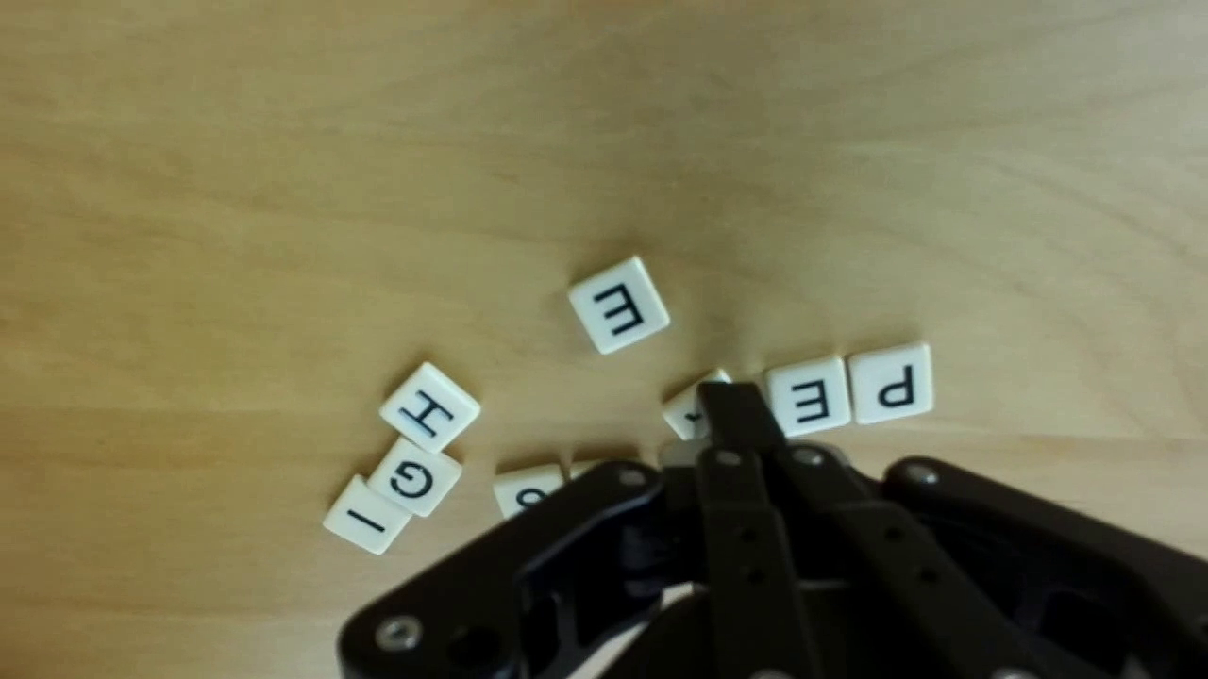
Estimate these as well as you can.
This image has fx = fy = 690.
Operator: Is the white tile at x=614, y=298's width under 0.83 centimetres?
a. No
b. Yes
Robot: a.
